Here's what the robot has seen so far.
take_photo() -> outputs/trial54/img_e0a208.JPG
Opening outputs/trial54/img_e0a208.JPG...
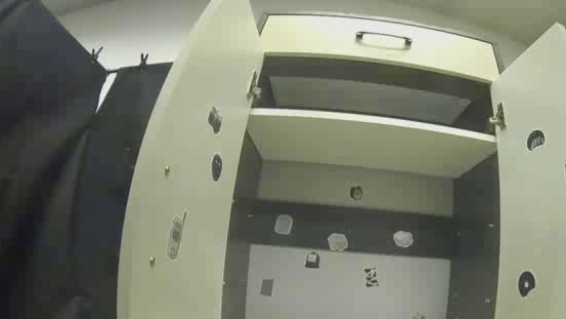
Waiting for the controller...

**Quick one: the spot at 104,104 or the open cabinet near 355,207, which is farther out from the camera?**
The spot at 104,104

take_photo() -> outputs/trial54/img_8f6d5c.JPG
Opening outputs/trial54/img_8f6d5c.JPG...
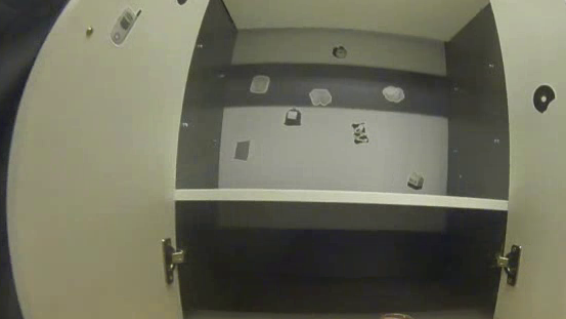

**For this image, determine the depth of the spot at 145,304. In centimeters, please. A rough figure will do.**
About 29 cm

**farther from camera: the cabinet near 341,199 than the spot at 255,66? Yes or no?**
No

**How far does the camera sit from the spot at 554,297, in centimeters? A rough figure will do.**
About 23 cm

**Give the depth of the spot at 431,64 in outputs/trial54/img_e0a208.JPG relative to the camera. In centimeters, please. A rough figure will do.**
About 63 cm

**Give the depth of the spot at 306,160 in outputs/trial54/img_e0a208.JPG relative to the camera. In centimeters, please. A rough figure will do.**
About 82 cm

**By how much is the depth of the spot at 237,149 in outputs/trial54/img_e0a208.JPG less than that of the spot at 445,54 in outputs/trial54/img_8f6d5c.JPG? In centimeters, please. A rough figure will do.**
14 cm

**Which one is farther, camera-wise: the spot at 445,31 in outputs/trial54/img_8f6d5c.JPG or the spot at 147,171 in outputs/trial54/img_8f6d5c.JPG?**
The spot at 445,31 in outputs/trial54/img_8f6d5c.JPG

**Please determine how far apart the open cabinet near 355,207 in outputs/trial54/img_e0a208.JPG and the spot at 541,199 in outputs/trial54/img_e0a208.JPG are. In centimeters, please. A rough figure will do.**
About 45 cm

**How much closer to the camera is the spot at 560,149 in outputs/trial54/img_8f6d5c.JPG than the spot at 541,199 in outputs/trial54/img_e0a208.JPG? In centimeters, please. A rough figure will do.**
9 cm

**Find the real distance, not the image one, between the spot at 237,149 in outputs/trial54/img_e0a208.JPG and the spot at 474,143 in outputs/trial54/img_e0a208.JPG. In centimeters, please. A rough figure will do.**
About 44 cm

